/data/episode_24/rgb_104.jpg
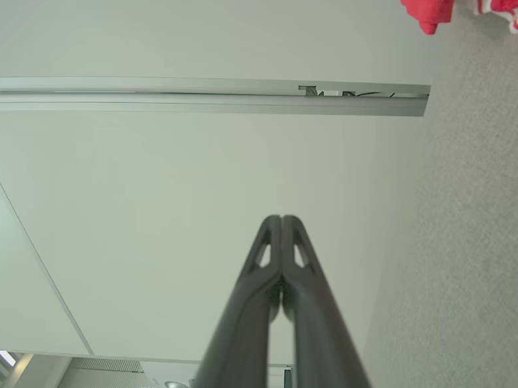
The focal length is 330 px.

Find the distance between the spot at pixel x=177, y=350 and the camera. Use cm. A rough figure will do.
about 126 centimeters
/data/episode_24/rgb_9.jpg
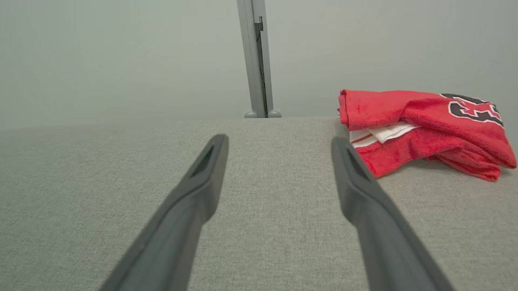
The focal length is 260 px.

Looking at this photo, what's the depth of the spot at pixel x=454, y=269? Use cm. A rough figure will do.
about 20 centimeters
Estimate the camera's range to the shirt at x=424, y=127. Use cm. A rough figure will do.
about 29 centimeters
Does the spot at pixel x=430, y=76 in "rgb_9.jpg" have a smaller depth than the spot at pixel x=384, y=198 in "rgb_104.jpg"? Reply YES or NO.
YES
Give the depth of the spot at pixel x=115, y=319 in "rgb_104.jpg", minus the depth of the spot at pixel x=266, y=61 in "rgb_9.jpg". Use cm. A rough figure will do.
47 centimeters
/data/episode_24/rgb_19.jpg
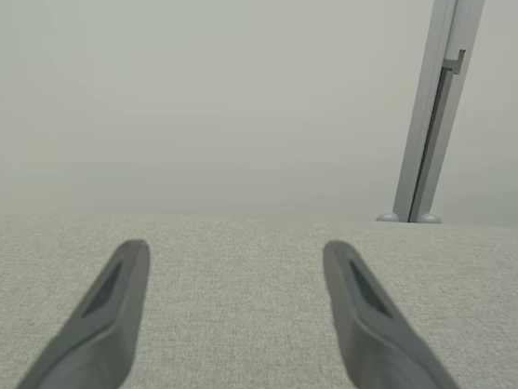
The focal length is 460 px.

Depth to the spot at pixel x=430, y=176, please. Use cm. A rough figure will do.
about 77 centimeters
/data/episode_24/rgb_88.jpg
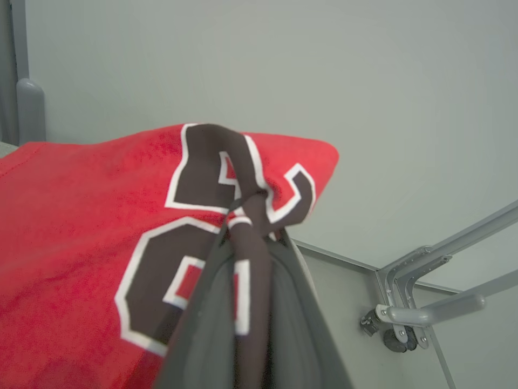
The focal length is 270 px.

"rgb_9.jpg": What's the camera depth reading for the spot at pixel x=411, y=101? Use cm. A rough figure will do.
about 29 centimeters
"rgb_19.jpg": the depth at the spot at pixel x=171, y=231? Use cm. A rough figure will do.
about 43 centimeters
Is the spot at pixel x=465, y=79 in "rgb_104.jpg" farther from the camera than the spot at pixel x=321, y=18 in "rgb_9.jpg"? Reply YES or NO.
NO
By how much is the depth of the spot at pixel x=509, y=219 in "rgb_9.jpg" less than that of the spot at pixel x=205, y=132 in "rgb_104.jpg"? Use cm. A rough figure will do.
51 centimeters
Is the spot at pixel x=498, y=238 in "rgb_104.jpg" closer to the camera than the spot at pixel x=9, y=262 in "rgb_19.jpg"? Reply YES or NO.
YES
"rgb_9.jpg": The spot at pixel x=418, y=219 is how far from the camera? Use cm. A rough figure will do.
about 24 centimeters
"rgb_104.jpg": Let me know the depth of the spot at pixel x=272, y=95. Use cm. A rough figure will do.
about 68 centimeters
